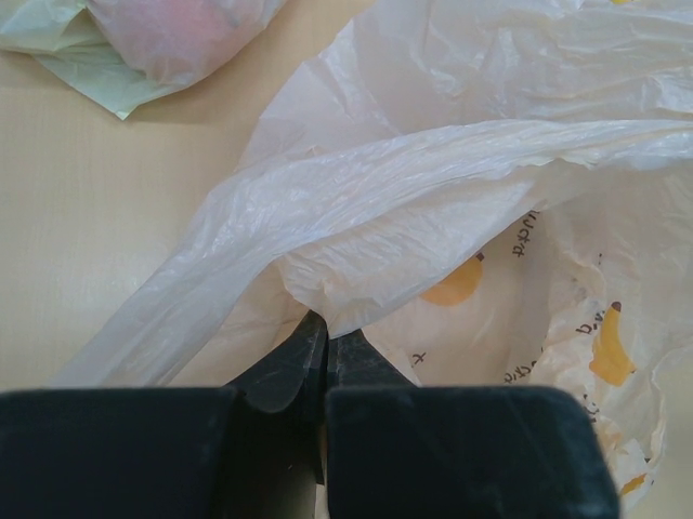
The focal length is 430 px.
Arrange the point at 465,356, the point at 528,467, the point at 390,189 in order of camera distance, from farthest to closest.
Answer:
the point at 465,356 > the point at 390,189 > the point at 528,467

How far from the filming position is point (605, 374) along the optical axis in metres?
0.229

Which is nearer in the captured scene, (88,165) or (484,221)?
(484,221)

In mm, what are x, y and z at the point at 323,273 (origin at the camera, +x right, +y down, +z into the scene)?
(-8, 2, 128)

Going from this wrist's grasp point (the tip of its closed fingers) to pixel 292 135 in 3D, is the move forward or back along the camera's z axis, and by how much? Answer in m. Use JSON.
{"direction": "forward", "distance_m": 0.059}

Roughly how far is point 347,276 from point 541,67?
0.147 m

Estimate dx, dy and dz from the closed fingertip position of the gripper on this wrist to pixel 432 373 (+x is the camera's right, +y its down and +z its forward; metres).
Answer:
(0.062, 0.056, 0.134)

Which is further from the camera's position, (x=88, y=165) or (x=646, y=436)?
(x=88, y=165)

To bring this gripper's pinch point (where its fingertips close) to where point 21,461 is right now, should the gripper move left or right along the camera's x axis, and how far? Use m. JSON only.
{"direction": "left", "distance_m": 0.018}

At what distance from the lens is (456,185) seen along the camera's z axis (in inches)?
5.20

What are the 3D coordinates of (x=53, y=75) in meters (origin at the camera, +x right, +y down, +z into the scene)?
(-0.178, -0.115, 0.253)

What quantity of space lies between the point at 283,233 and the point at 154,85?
165 mm

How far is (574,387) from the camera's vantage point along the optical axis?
0.743ft

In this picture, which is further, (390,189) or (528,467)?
(390,189)

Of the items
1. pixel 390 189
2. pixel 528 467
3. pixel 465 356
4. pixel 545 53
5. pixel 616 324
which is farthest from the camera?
pixel 465 356

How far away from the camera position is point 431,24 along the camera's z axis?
205 millimetres

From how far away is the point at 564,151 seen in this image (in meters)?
0.134

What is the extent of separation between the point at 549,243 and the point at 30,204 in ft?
1.031

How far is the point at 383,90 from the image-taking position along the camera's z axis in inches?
8.60

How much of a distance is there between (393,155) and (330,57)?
0.115 meters

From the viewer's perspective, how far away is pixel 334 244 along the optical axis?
0.425ft

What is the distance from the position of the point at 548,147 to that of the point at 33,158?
0.272 metres

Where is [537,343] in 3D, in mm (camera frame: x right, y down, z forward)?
(118, 49, 264)

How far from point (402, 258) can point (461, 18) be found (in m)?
0.140

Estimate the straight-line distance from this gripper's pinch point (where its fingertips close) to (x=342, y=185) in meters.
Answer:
0.044

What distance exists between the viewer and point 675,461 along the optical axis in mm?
332

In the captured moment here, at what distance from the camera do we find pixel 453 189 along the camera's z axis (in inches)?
5.23
